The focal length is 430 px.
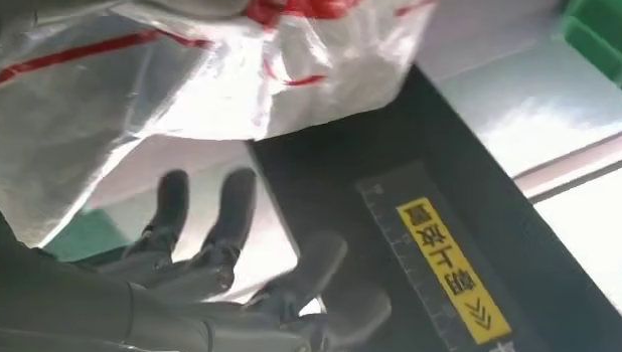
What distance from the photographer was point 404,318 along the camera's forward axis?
0.223m

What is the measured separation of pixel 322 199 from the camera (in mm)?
262

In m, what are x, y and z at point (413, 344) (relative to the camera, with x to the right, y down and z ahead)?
(0.050, 0.084, 0.216)

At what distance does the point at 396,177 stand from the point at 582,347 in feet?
0.405

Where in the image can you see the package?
(248, 62)

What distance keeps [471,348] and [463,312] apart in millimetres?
18

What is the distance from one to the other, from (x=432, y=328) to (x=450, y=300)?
0.058ft

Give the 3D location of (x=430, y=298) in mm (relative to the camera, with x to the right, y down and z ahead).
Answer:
(61, 64, 227)

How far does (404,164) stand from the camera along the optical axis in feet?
0.883

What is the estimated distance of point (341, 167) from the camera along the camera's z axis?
27.1cm

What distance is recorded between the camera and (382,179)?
0.265 meters

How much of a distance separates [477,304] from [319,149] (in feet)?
0.415

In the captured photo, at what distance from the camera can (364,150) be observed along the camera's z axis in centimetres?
27.6

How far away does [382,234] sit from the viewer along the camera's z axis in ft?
0.811

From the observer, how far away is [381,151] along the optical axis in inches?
10.81
